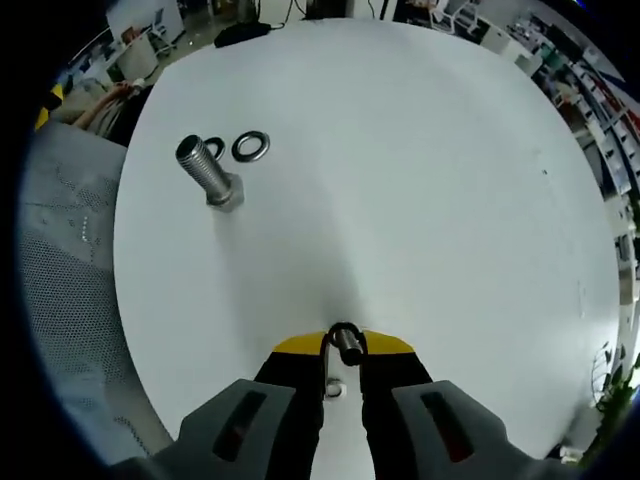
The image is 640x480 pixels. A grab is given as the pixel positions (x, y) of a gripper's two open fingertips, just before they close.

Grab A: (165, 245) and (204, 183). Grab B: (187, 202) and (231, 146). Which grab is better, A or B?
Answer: B

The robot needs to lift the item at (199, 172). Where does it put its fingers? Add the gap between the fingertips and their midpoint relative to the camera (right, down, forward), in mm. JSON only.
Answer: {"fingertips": [[183, 206], [231, 141]], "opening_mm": 55, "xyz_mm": [-85, -45, 117]}

